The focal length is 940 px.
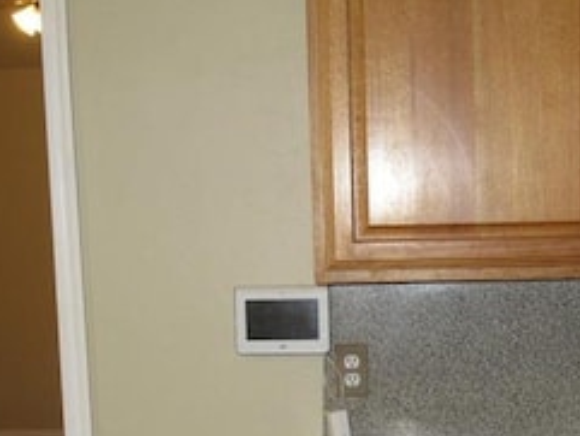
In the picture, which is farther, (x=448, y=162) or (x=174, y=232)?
(x=174, y=232)

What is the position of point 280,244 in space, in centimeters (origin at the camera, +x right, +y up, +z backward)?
(-2, -6, -203)

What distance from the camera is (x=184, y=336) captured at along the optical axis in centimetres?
205

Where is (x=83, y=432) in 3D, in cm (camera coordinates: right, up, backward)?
(-44, -46, -204)

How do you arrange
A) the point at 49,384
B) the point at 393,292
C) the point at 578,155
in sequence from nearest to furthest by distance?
the point at 578,155, the point at 393,292, the point at 49,384

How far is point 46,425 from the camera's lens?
678 centimetres

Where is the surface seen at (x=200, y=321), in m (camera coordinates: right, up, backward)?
(-0.19, -0.22, -2.04)

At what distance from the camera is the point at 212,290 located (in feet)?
6.71

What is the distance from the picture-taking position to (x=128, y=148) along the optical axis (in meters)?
2.06

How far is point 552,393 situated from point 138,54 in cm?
113

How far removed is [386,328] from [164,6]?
2.66 feet

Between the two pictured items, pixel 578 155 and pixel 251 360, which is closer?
pixel 578 155

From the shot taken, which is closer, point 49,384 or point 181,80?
point 181,80

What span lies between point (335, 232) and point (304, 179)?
33 cm

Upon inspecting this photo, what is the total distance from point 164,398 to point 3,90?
17.1 ft

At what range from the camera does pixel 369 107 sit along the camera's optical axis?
1716mm

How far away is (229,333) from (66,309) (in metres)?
0.34

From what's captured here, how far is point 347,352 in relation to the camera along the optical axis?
2.00m

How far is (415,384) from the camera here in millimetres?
1984

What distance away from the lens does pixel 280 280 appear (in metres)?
2.02

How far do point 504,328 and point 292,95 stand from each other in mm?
664

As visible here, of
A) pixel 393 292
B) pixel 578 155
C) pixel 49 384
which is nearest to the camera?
pixel 578 155

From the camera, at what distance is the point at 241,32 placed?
2.04m
